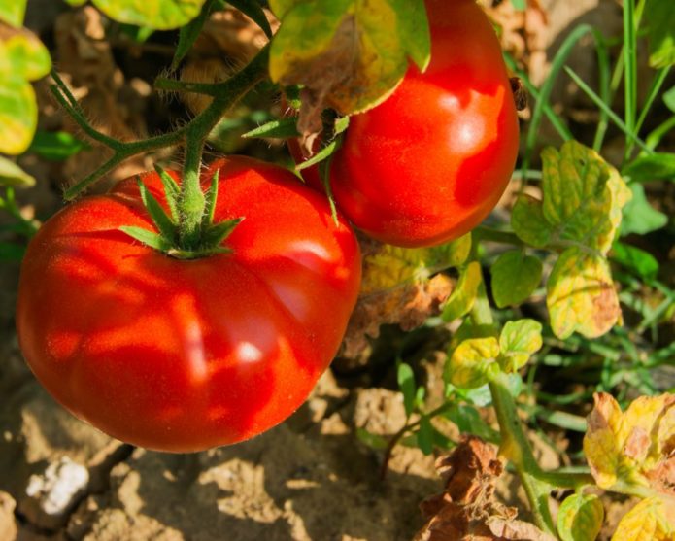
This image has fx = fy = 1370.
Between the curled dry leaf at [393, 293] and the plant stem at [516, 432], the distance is 59 millimeters.
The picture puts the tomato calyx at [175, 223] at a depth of 373 millimeters.
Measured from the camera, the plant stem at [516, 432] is 424 millimeters away.
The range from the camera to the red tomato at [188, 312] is 359 millimeters.
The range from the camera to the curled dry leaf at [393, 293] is 440 millimeters.
